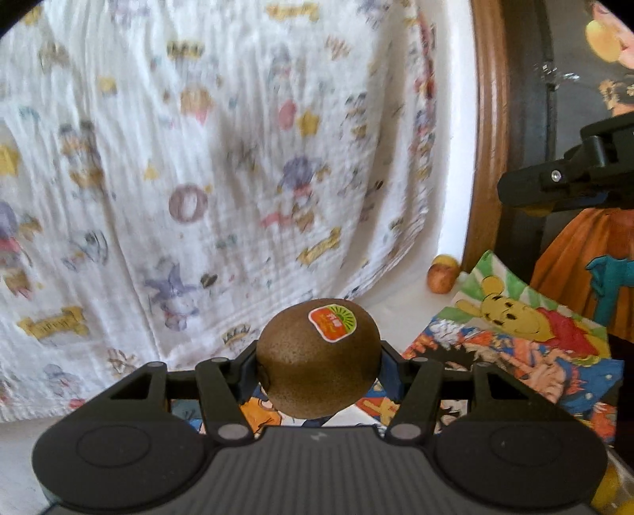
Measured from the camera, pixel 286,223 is 12 inches away.
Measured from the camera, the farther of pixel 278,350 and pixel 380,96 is pixel 380,96.
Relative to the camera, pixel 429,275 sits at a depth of 23 inches.
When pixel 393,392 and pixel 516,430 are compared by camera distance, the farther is pixel 393,392.
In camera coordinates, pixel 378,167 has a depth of 17 inches.
